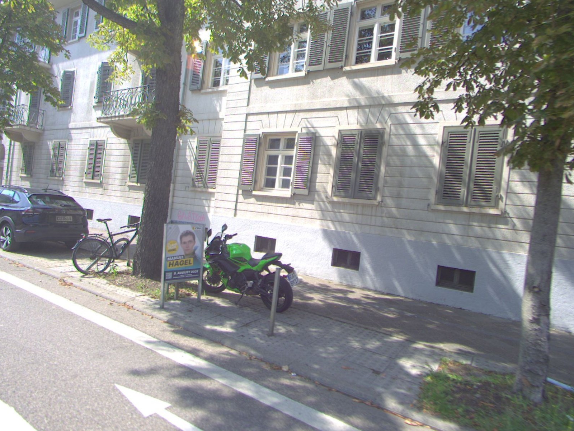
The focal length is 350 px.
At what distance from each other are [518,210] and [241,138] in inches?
300

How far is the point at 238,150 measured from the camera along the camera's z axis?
36.6 feet

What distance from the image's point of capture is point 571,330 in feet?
21.2

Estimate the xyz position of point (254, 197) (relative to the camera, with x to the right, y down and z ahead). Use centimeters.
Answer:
(-97, -51, 1067)

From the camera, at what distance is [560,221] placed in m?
3.49

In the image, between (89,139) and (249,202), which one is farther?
(89,139)

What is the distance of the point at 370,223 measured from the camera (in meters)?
8.70

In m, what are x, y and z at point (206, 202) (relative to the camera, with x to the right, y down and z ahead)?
(-2.72, -0.42, 12.07)

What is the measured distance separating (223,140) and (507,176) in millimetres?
7998

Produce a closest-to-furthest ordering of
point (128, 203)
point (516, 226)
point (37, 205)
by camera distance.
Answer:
point (516, 226) < point (37, 205) < point (128, 203)

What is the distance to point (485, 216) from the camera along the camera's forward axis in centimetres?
740

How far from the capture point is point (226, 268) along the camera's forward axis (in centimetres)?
593

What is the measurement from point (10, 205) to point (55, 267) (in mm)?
2396

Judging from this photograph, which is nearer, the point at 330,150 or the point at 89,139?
the point at 330,150

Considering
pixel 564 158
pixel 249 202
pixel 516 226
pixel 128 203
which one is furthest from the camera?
pixel 128 203

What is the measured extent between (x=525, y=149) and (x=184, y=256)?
15.2 feet

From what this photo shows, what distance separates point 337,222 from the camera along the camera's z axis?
9.22 m

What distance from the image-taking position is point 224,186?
11.3m

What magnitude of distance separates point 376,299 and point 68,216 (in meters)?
7.80

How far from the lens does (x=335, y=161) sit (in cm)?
935

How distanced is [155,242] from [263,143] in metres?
5.10

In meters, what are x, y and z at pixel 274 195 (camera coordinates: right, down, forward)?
(-0.35, -0.55, 10.23)

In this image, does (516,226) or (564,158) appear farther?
(516,226)
